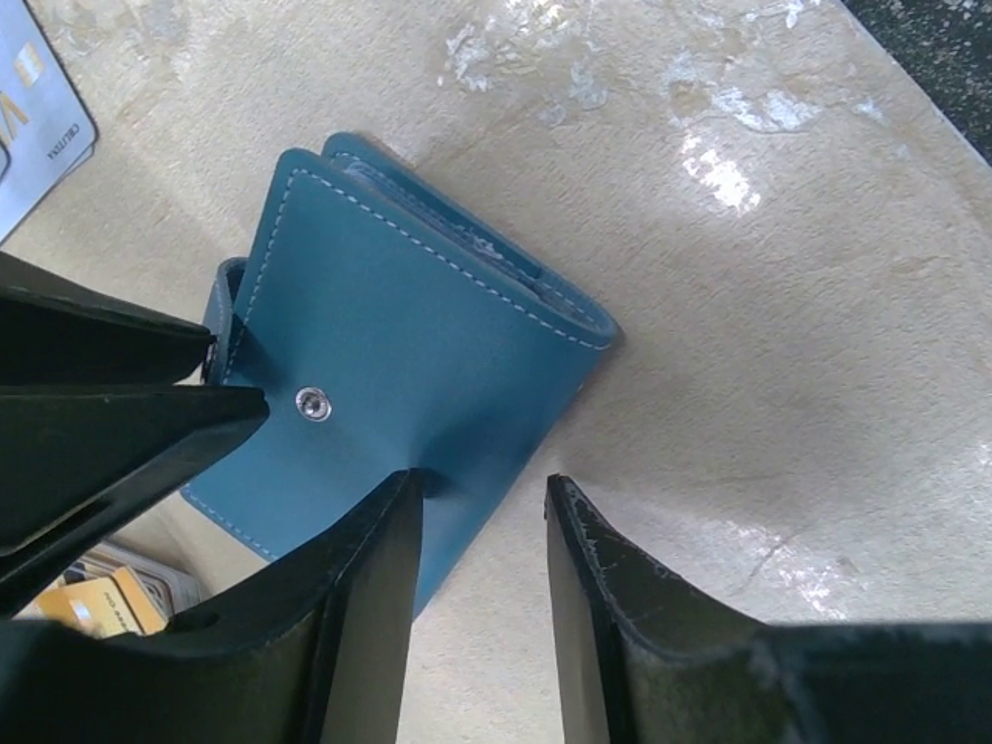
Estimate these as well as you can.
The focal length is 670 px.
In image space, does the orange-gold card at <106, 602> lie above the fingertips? no
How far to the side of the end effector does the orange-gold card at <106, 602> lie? left: 13.2 cm
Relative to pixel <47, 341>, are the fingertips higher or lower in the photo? lower
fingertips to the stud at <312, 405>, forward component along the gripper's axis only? ~1.6 cm
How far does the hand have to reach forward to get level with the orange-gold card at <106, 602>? ~1.2 cm
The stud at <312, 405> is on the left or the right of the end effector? left
